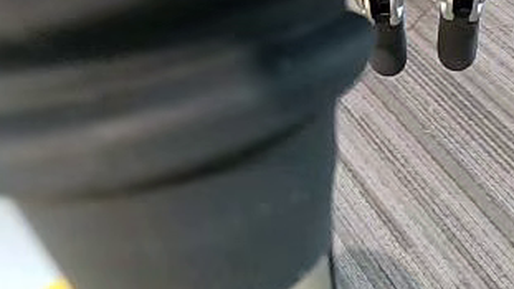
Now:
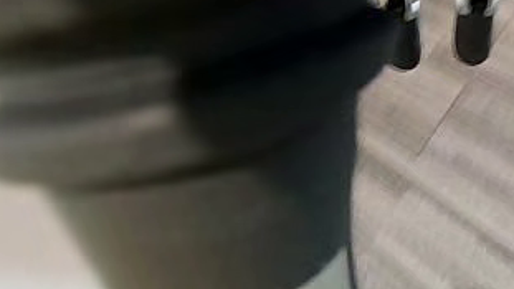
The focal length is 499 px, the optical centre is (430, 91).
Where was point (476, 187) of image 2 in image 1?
[372, 144]
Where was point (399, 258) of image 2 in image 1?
hidden
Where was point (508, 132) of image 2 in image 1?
[410, 102]
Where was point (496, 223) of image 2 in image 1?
[380, 179]
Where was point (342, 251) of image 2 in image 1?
on the gripper
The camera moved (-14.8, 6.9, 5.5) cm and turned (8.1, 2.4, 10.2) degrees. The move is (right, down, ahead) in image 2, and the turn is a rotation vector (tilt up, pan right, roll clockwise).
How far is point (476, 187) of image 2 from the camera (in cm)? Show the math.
Same point in image 1: (372, 144)
Lens distortion: small
Corrected for the turn = (372, 144) rotated by (-8.1, -2.4, -10.2) degrees = (366, 229)
Parallax in x = 366 - 476 = -110 px
Pixels from centre = 366 - 430 = -64 px
Depth = (focal length * move right - pixels from centre * move ahead) / parallax = (499 * (-14.8) - (-64) * 5.5) / (-110) = (-7385.2 - (-352)) / (-110) = -7033.2 / (-110) = 63.9 cm
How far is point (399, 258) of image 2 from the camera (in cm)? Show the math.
Same point in image 1: hidden, so can't triangulate
Depth ≈ 65.5 cm
